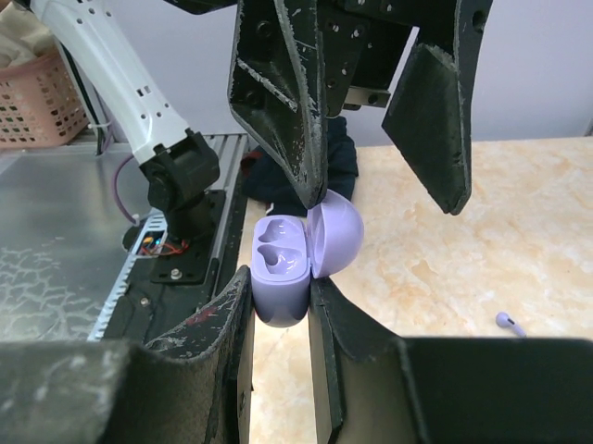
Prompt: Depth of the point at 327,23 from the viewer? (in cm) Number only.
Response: 16.2

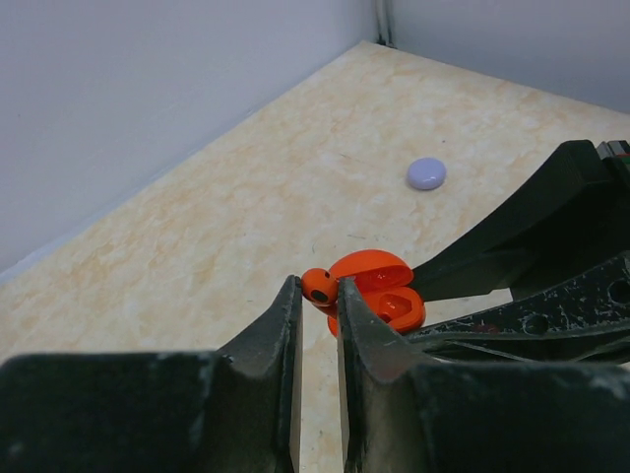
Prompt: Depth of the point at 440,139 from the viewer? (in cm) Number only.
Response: 56.1

